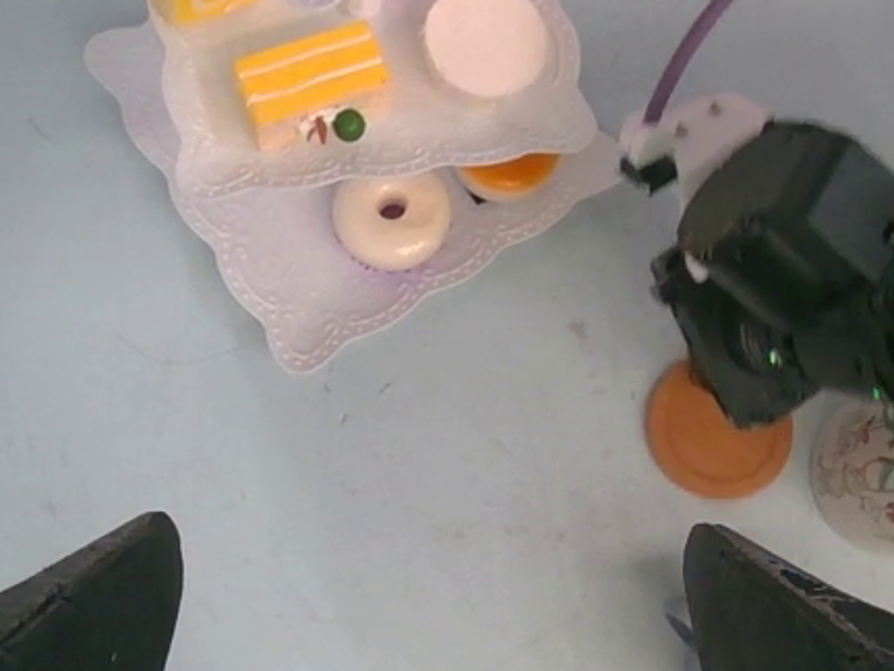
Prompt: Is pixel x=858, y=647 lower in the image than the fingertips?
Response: Yes.

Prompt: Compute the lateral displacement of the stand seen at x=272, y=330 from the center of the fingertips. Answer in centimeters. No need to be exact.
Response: The sideways correction needed to align the end effector with the stand seen at x=272, y=330 is 9 cm to the left.

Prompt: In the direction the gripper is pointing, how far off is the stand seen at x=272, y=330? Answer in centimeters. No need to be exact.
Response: Looking down the gripper's axis, the fingertips are behind the stand seen at x=272, y=330 by 29 cm.

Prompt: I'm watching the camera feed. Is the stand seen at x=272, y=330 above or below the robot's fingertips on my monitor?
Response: The stand seen at x=272, y=330 appears above the robot's fingertips in the photo.

